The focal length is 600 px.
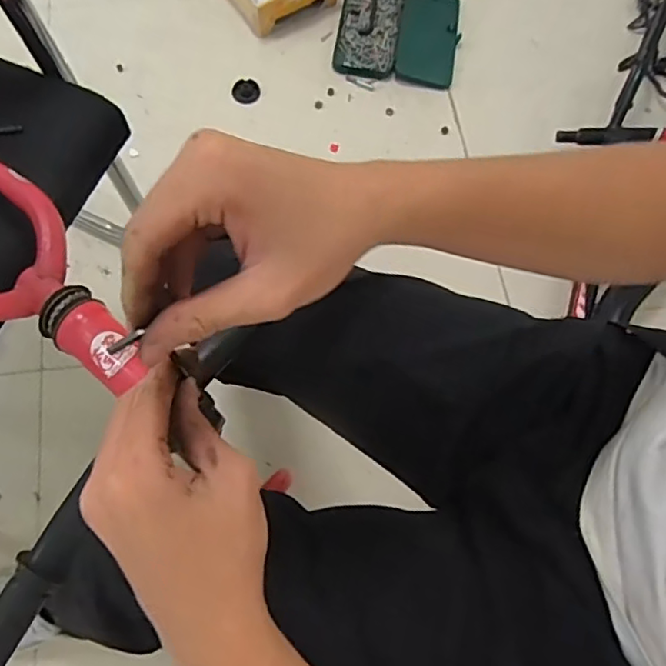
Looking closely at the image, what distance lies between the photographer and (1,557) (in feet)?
2.751

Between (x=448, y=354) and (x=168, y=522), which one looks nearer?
(x=168, y=522)

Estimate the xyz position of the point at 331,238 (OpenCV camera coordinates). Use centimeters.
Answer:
(-0.2, -4.0, 25.3)

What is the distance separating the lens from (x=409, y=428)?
473 mm

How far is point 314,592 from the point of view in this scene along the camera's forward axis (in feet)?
1.338

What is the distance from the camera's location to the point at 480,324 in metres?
0.474

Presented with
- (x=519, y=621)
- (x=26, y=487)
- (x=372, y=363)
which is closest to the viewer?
(x=519, y=621)

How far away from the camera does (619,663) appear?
1.255 ft

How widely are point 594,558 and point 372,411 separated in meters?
0.170

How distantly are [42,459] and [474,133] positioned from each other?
1.000 meters

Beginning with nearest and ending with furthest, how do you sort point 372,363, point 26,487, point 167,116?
point 372,363
point 26,487
point 167,116

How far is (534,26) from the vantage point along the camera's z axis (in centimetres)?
132.4

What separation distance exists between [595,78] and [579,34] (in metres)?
0.119

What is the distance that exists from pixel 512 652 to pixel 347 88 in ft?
3.463

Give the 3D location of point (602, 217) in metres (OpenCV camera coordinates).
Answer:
(0.129, -0.057, 0.311)

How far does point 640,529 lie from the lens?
0.387 meters

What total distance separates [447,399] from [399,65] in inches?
37.98

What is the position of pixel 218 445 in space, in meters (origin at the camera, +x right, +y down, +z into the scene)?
(-0.057, 0.054, 0.288)

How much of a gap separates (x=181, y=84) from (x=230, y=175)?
1063mm

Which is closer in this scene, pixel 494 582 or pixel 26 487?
pixel 494 582

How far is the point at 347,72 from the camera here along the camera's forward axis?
120.3 cm

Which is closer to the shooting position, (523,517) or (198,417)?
(198,417)

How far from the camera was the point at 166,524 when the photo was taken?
0.245 m
